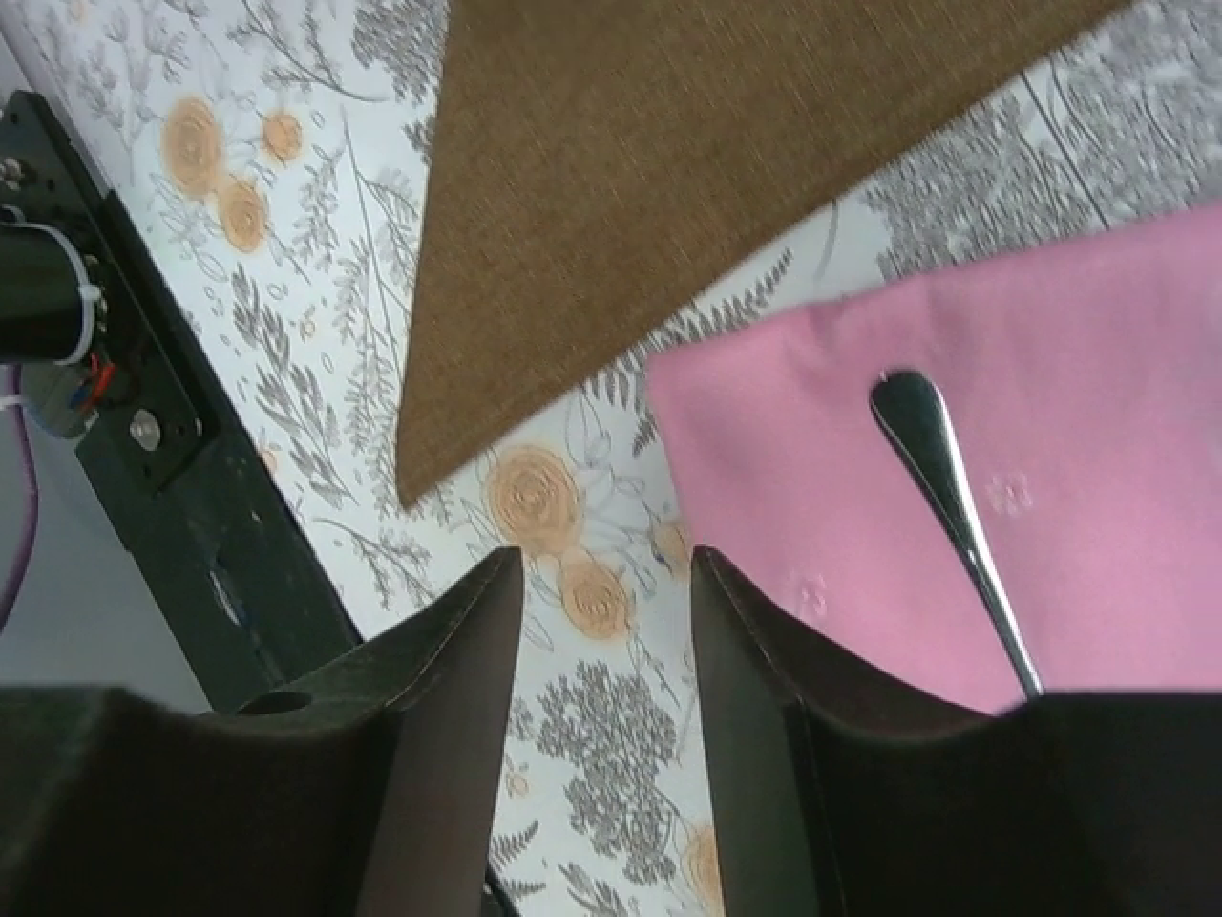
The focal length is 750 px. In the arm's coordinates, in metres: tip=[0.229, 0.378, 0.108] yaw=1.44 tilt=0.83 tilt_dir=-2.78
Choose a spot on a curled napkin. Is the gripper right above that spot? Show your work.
Curled napkin: pixel (1072, 354)
Where the gripper would land: (724, 498)
Offset right in the image ≈ 0.082 m
Offset up in the image ≈ 0.041 m
Image right, in the arm's axes = (cos(yaw), sin(yaw)) = (cos(1.44), sin(1.44)) = (0.130, 0.991)
Image up, in the arm's axes = (-sin(yaw), cos(yaw)) = (-0.991, 0.130)
Move = offset right · image right + offset up · image up = 0.082 · (0.130, 0.991) + 0.041 · (-0.991, 0.130) = (-0.030, 0.087) m
Target = tip + move = (0.229, 0.378) + (-0.030, 0.087) = (0.199, 0.465) m
Distance to move = √((-0.030)² + 0.087²) = 0.092 m
Lined up (within 0.02 m)? 0.092 ≥ 0.02, so no
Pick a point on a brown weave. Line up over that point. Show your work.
Brown weave: pixel (625, 144)
Where the gripper would land: (724, 498)
Offset right in the image ≈ -0.039 m
Offset up in the image ≈ 0.102 m
Image right, in the arm's axes = (cos(yaw), sin(yaw)) = (cos(1.44), sin(1.44)) = (0.130, 0.991)
Image up, in the arm's axes = (-sin(yaw), cos(yaw)) = (-0.991, 0.130)
Move = offset right · image right + offset up · image up = -0.039 · (0.130, 0.991) + 0.102 · (-0.991, 0.130) = (-0.106, -0.025) m
Target = tip + move = (0.229, 0.378) + (-0.106, -0.025) = (0.123, 0.353) m
Distance to move = √((-0.106)² + (-0.025)²) = 0.109 m
Lined up already (within 0.02 m)? 0.109 ≥ 0.02, so no
